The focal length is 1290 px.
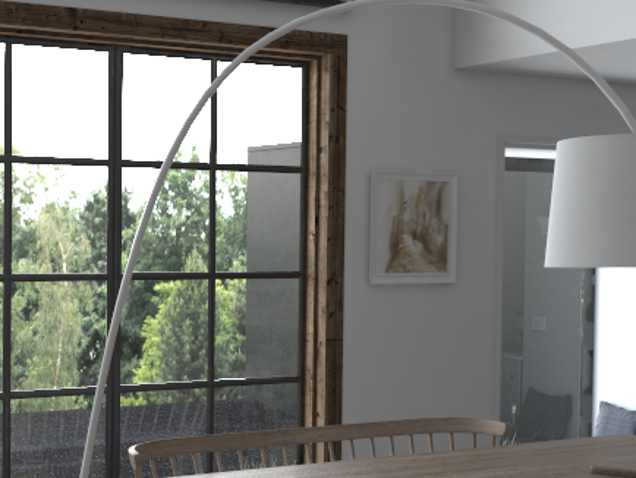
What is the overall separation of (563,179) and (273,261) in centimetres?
252

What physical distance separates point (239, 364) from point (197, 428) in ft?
1.02

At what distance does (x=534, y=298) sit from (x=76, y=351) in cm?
259

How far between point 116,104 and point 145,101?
12cm

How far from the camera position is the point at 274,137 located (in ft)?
17.4

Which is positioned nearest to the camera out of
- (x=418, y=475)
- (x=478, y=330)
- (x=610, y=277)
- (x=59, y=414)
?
(x=418, y=475)

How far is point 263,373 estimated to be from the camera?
17.3 ft

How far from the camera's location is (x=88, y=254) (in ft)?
16.2

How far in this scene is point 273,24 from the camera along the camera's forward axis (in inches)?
202

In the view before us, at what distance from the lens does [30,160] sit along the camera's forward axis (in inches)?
189

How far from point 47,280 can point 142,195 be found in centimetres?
49

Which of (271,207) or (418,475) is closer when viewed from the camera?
(418,475)

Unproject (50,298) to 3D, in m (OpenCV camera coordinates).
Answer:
(-1.00, 0.22, 4.85)

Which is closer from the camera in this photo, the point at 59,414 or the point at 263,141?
the point at 59,414

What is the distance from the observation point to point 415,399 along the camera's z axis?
548cm

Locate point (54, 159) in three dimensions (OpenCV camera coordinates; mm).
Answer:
(-977, -295, 4847)

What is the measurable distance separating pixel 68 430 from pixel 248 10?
5.73ft

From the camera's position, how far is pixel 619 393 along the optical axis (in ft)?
21.5

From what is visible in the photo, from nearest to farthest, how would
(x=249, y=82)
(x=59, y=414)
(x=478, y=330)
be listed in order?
(x=59, y=414) < (x=249, y=82) < (x=478, y=330)

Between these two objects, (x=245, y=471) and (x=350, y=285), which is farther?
(x=350, y=285)

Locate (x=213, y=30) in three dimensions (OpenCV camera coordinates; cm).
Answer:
(-40, -80, 499)

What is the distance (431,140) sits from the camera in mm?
5498

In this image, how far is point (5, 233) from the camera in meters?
4.76
